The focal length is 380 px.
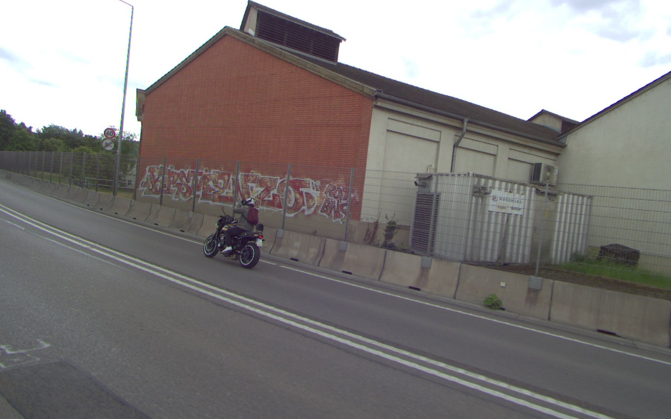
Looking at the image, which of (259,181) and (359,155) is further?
(259,181)

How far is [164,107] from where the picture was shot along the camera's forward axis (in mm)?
20310

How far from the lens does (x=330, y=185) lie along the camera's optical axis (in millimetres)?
14178

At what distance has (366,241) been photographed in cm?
1314

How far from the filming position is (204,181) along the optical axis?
59.9ft

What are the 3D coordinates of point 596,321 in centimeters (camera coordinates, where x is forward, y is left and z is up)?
(754, -529, -218)

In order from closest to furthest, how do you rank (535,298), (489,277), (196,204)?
(535,298), (489,277), (196,204)

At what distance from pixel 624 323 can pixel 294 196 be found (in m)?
11.0

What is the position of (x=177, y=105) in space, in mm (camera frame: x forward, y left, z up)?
(19775, 8040, 5075)

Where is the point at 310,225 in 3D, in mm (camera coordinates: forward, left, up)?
(14580, 928, -573)

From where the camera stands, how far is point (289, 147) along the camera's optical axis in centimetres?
1540

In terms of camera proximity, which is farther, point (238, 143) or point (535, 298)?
point (238, 143)

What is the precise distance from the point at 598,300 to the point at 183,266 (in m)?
8.80

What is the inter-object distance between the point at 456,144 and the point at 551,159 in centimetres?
597

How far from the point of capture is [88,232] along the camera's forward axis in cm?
1162

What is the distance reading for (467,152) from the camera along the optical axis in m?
15.2

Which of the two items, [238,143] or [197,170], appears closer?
[197,170]

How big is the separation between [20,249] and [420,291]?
337 inches

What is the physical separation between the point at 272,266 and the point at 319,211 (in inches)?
228

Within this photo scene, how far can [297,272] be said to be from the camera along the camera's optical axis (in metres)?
9.72

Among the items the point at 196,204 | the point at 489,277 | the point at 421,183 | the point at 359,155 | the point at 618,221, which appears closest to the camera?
the point at 489,277

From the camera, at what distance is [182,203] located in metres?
19.1

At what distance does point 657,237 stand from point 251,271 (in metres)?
14.7
